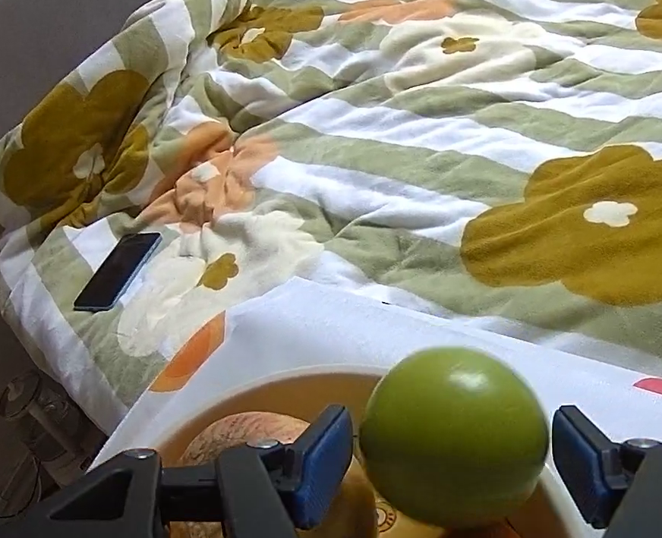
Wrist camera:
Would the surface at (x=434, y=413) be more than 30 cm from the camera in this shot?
No.
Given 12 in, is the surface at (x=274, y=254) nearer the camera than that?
No.
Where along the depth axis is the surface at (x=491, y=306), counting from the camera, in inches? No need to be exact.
20
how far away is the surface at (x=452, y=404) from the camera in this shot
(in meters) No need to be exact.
0.12
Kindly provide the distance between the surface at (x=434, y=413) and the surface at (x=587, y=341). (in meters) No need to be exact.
0.35
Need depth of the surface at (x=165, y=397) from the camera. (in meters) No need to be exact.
0.29
